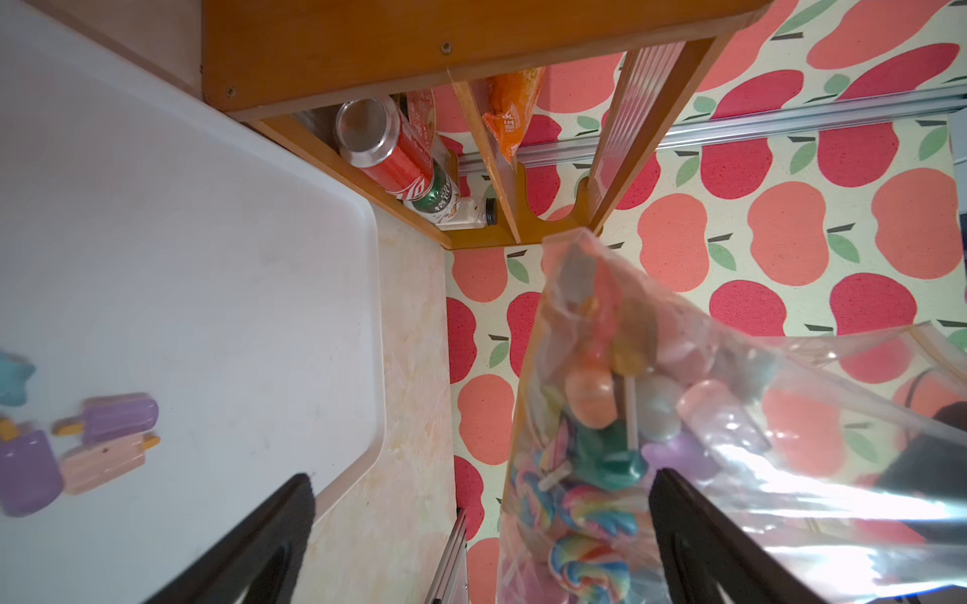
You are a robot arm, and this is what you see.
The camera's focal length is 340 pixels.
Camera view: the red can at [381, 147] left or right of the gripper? Left, that's it.
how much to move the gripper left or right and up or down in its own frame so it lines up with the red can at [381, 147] The gripper should go 81 mm left and 64 mm up.
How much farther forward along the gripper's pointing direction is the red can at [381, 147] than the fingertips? Estimated 247 mm.
